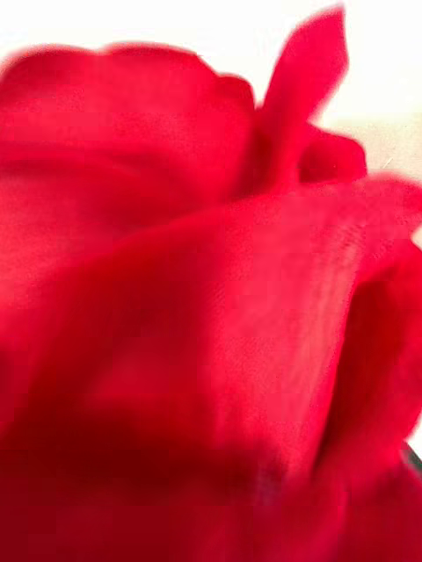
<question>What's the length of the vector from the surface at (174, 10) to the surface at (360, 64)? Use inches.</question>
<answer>Roughly 1.5 inches</answer>
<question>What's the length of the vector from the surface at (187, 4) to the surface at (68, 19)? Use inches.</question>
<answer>Roughly 0.9 inches</answer>
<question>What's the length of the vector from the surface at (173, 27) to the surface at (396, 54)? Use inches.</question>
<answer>Roughly 1.8 inches</answer>
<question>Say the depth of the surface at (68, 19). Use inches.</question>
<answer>Roughly 2.6 inches</answer>
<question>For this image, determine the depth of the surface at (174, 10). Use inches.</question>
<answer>Roughly 2.6 inches</answer>
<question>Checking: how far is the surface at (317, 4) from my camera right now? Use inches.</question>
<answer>Roughly 2.6 inches</answer>
